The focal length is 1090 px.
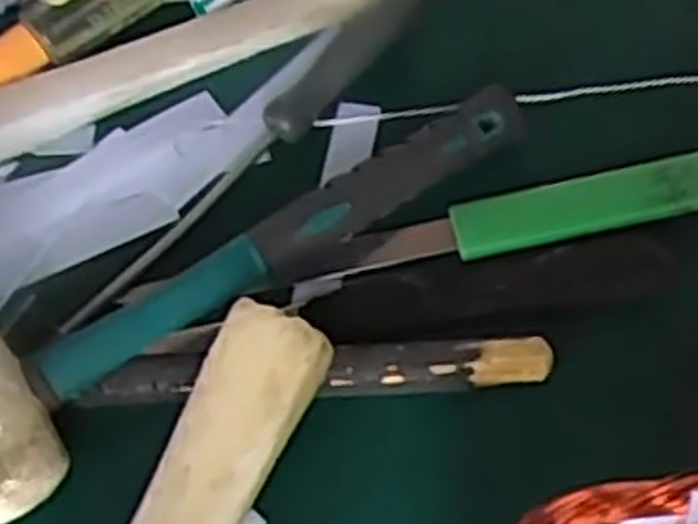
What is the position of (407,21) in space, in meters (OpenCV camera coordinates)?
(0.028, -0.117, 0.523)

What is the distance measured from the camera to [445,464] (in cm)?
43.4

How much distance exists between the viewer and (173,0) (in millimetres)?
541

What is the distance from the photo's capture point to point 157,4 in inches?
21.16

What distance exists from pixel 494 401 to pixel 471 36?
186 mm

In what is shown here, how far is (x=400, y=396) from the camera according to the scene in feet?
1.462

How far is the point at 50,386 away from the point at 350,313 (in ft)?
0.408

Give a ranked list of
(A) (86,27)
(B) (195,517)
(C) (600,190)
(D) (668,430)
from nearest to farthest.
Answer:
(B) (195,517) < (D) (668,430) < (C) (600,190) < (A) (86,27)

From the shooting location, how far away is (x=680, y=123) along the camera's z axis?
0.497 m

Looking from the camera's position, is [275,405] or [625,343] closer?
[275,405]

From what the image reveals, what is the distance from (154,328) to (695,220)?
9.28 inches

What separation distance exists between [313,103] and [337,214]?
0.259 feet

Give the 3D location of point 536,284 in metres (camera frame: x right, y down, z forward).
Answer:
(0.080, 0.010, 0.464)

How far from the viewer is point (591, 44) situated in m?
0.533

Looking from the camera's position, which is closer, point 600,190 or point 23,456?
point 23,456

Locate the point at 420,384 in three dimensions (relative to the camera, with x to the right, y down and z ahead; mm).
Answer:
(29, 50, 442)

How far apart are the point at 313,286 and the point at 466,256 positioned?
0.068 metres

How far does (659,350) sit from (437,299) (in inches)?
3.68

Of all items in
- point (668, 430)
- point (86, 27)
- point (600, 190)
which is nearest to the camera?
point (668, 430)

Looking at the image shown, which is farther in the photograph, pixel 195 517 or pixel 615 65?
pixel 615 65

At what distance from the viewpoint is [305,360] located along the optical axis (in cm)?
40.9

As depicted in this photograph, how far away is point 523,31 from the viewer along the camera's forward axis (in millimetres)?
529

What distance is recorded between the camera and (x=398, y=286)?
18.25 inches
